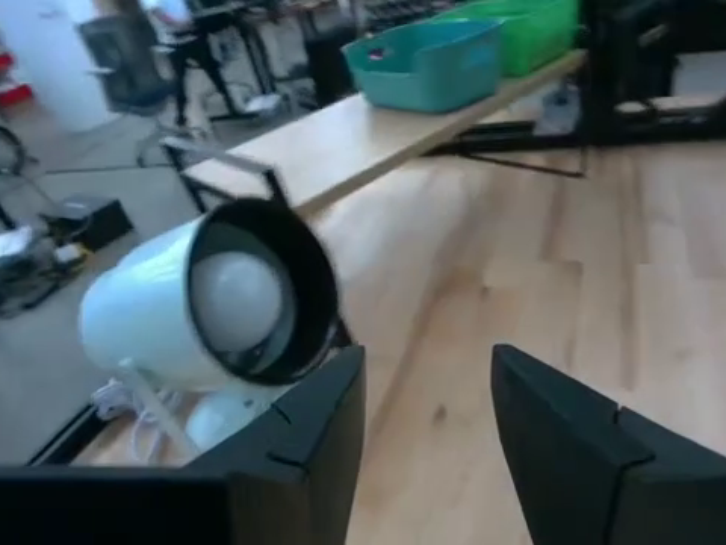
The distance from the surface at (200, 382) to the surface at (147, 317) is 44 mm.
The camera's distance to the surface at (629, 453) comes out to 59 mm.
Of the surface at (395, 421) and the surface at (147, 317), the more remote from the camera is the surface at (395, 421).
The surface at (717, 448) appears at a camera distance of 273 mm.
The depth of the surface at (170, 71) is 3431 mm.
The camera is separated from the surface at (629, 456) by 58 mm.
